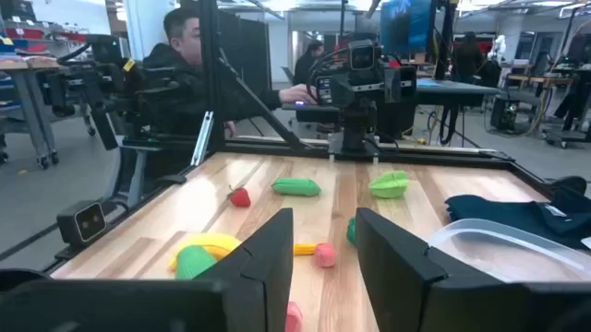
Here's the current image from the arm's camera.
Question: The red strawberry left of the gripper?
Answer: yes

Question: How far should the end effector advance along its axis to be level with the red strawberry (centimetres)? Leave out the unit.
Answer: 36.3

